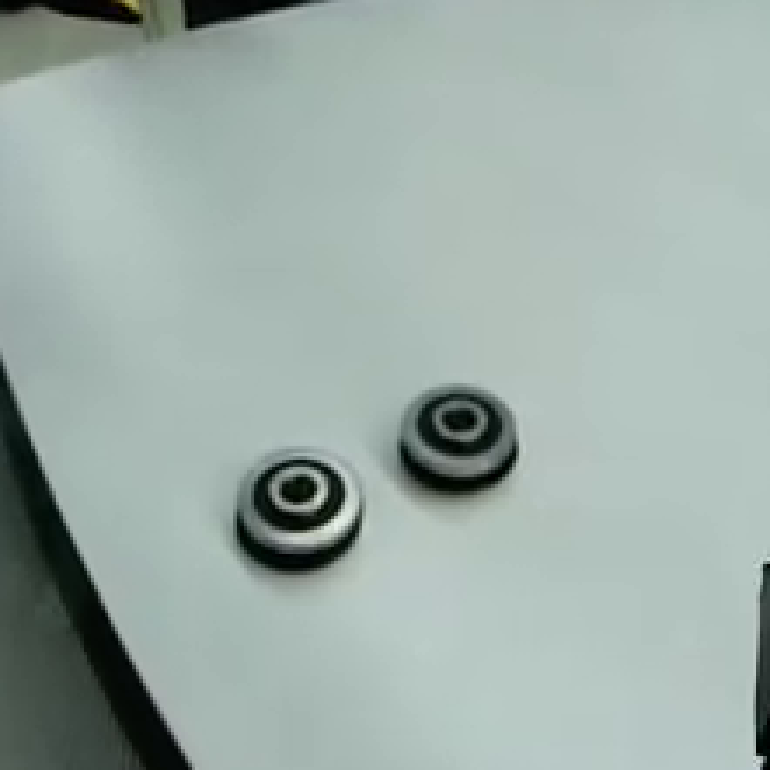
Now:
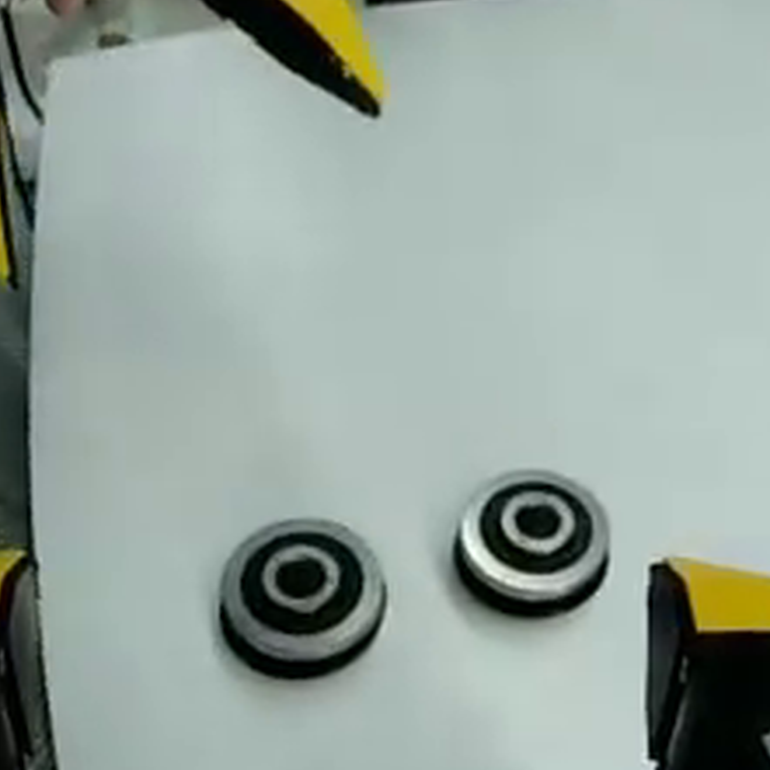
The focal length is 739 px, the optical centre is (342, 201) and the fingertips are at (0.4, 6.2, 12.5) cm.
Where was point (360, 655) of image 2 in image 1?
[353, 540]
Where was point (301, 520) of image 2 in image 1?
[287, 450]
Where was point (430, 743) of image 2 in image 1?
[422, 602]
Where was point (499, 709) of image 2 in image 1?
[466, 565]
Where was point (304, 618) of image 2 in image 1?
[308, 518]
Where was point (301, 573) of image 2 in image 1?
[298, 486]
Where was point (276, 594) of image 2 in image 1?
[283, 504]
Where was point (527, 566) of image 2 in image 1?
[459, 452]
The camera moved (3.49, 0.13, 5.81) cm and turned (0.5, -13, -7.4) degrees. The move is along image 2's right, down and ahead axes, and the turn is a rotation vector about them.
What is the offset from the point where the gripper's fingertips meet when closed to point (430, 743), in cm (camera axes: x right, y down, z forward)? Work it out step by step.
Match in image 1: (422, 602)
Lens distortion: too large to triangulate
Depth ≈ 14.4 cm
Right of the camera ≈ 2.1 cm
Down from the camera ≈ 13.2 cm
From the fingertips = (right, down, depth) - fingertips = (2.1, 13.2, 14.4) - (0.4, 6.2, 12.5) = (1.7, 7.0, 1.9) cm
Between the fingers? no
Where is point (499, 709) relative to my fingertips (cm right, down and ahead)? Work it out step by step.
Match in image 1: (466, 565)
Lens distortion: too large to triangulate
Depth ≈ 15.0 cm
Right of the camera ≈ 3.9 cm
Down from the camera ≈ 12.7 cm
From the fingertips = (right, down, depth) - fingertips = (3.9, 12.7, 15.0) - (0.4, 6.2, 12.5) = (3.5, 6.5, 2.5) cm
Between the fingers? no
